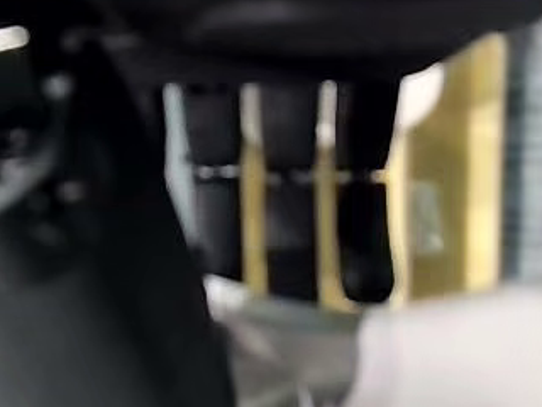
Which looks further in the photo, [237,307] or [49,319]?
[237,307]

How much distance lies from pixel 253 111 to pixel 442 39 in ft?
0.326

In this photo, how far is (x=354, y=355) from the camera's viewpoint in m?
0.132

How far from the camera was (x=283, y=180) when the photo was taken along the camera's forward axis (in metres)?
0.155

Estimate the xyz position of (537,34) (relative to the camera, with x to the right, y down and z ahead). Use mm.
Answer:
(342, -218, 643)

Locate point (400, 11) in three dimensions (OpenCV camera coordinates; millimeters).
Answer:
(15, -23, 59)

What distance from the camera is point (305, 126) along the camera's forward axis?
0.476 ft

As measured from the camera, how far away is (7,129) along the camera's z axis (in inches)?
2.32

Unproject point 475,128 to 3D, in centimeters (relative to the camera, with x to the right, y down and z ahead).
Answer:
(21.0, -7.8, 52.1)

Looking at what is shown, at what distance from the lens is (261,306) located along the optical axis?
0.416 feet

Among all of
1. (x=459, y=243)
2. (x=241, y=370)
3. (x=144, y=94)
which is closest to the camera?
(x=144, y=94)

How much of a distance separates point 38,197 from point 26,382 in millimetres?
27

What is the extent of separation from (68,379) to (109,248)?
19 mm

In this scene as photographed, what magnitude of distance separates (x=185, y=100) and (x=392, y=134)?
0.197 feet

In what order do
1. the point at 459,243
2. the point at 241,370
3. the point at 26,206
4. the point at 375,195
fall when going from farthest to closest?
the point at 459,243 → the point at 375,195 → the point at 241,370 → the point at 26,206

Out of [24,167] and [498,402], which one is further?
[498,402]

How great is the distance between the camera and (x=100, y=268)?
2.50 inches

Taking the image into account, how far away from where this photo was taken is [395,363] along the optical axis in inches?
5.28

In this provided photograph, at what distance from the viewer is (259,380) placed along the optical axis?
12.1cm

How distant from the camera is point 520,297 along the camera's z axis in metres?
0.149

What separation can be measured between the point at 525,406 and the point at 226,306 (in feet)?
0.287

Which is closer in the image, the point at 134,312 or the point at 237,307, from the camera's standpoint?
the point at 134,312
